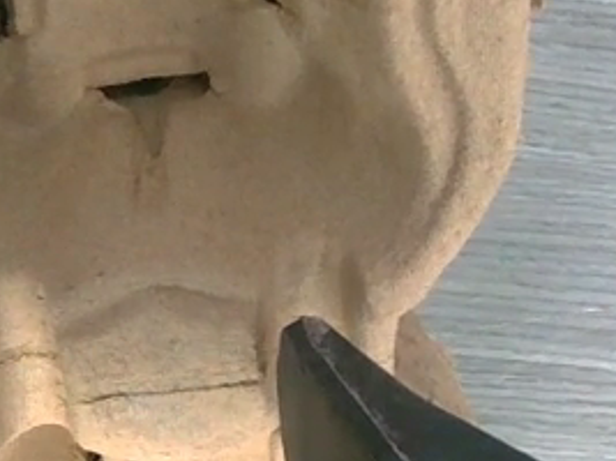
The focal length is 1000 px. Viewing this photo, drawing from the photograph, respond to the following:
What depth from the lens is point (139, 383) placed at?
0.15 m

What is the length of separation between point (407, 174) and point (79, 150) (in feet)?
0.18

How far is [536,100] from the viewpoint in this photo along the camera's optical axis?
0.753ft

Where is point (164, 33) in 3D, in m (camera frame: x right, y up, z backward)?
(-0.024, 0.033, -0.166)

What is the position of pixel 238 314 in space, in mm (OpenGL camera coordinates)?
(-11, -13, -152)

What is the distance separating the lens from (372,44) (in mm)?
138

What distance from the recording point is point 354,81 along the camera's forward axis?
0.15 meters

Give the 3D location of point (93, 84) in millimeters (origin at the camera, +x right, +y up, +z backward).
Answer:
(-37, 25, -168)

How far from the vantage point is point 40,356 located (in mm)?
154

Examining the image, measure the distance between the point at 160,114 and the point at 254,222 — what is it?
1.14 inches

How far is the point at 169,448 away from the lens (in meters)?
0.16

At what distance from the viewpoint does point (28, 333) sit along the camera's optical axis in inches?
6.00

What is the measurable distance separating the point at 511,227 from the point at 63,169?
11.9cm

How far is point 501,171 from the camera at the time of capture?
0.469 feet

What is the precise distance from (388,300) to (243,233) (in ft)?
0.08

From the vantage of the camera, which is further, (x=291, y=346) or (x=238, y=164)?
(x=238, y=164)

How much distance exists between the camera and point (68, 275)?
0.15 metres

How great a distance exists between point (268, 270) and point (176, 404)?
0.086 feet

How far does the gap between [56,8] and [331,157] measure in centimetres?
5.1
